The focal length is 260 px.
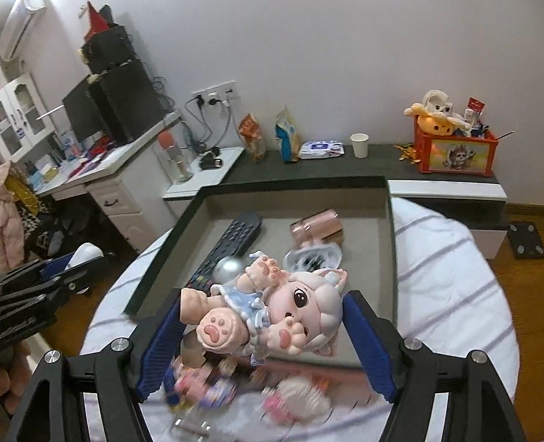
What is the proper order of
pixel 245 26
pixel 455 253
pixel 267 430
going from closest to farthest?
1. pixel 267 430
2. pixel 455 253
3. pixel 245 26

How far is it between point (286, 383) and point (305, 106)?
1.094 metres

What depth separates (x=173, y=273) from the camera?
1.077ft

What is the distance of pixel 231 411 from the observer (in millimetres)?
193

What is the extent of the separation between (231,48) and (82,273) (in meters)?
1.129

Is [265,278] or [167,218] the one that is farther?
[167,218]

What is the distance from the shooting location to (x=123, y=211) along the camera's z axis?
105.7 centimetres

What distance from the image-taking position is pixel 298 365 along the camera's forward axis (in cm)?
17.5

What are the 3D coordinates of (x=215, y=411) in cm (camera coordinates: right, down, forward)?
(-5.4, 18.6, 19.5)

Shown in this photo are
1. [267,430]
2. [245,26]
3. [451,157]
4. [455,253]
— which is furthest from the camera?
[245,26]

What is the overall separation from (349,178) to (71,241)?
169.3cm

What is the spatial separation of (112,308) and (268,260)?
0.346m

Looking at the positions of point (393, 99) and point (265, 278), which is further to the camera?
point (393, 99)

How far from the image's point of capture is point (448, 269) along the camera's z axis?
0.234m

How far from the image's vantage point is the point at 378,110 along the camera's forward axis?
0.960m

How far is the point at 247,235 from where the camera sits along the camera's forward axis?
13.43 inches

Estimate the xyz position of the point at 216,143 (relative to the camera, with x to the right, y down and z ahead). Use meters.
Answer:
(-0.294, -0.418, 1.312)

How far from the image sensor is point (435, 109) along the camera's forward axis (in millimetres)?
674

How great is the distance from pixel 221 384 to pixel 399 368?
0.636 feet

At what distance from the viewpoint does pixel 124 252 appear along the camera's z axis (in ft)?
5.384

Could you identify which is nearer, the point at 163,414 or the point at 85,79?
the point at 163,414

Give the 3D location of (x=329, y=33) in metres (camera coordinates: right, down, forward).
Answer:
(0.231, -0.740, 0.793)

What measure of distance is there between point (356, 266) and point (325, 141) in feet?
3.134
